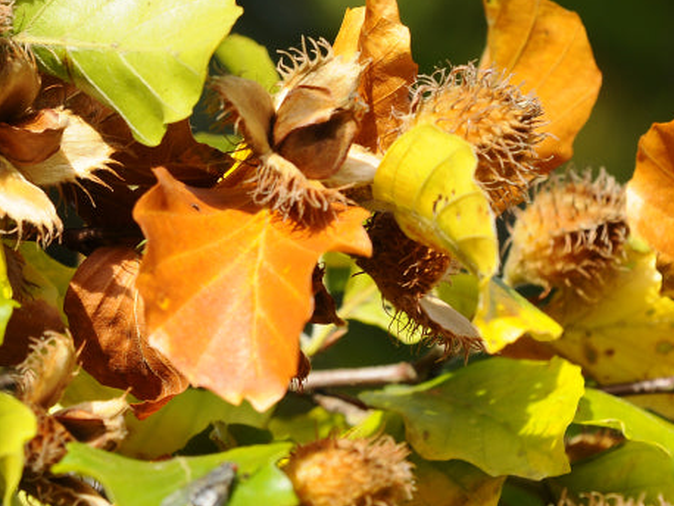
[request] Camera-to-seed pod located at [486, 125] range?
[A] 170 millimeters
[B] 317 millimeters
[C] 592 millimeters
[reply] [B]
